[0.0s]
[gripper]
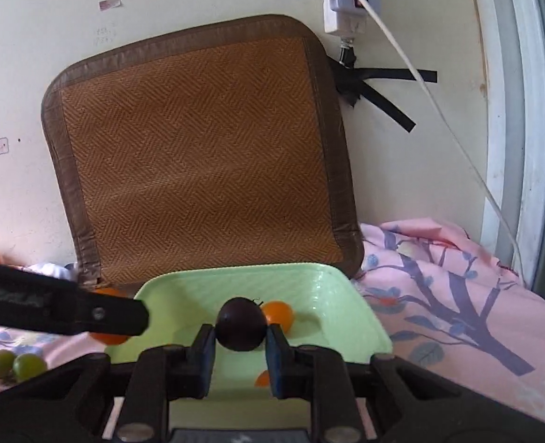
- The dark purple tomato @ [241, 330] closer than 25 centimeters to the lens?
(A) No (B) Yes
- B
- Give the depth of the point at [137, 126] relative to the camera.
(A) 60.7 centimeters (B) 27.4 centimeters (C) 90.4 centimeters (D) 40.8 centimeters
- D
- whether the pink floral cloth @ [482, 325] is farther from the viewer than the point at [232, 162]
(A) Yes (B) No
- B
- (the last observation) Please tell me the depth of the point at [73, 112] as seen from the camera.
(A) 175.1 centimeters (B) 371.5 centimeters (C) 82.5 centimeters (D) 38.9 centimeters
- D
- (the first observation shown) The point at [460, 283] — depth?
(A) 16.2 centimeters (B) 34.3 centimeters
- B
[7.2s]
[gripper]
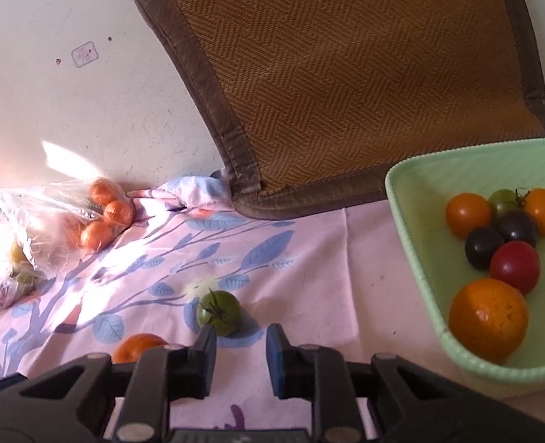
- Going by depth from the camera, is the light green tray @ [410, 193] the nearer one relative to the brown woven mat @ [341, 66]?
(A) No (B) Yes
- B
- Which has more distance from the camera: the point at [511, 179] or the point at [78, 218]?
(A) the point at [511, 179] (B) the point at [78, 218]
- B
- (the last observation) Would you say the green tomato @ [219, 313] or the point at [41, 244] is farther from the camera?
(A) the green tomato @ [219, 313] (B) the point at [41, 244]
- B
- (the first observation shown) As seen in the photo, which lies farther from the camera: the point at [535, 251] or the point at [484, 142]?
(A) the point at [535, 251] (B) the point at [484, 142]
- B
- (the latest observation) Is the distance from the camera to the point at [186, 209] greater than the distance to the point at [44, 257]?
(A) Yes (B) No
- A
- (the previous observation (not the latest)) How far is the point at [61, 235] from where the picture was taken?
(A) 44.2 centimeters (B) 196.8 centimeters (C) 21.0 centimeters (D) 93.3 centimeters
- A
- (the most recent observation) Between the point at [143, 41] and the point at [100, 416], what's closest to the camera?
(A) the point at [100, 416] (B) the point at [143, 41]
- A
